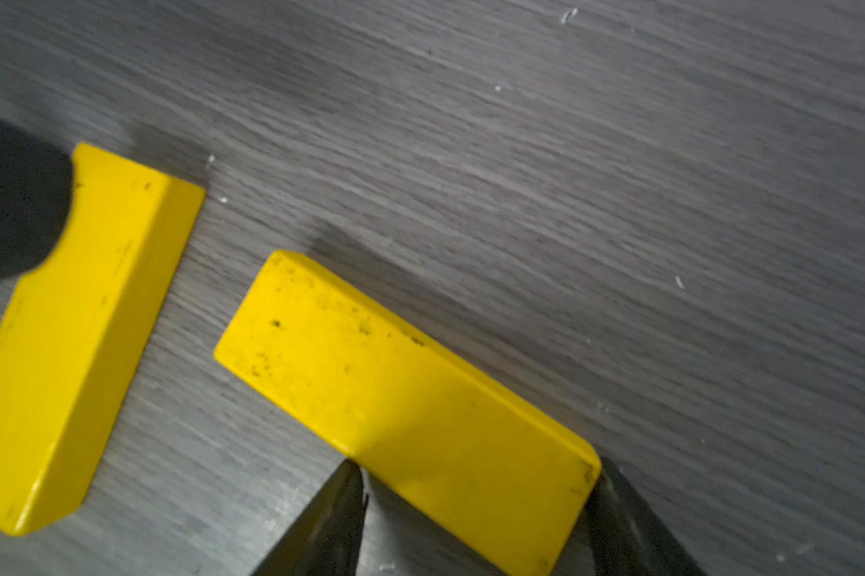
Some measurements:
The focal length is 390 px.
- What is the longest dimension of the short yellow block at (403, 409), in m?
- 0.089 meters
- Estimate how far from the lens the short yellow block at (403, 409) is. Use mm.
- 89 millimeters
